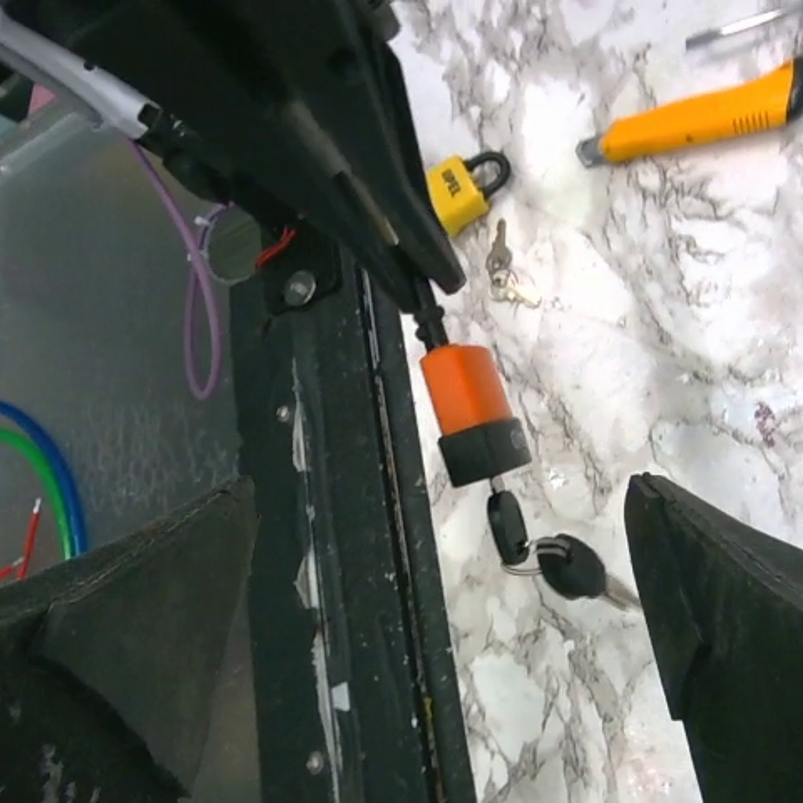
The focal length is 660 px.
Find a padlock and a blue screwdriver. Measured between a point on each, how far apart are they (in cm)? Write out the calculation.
Padlock: at (459, 199), depth: about 45.1 cm
Blue screwdriver: at (711, 34), depth: about 41.5 cm
Gap in the image plane: about 18.9 cm
Depth gap = 45.1 - 41.5 = 3.6 cm
Total distance = sqrt(gap in the image plane^2 + depth gap^2) = sqrt(18.9^2 + 3.6^2) = 19.2 cm
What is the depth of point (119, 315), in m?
0.620
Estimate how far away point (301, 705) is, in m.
0.428
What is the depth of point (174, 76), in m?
0.138
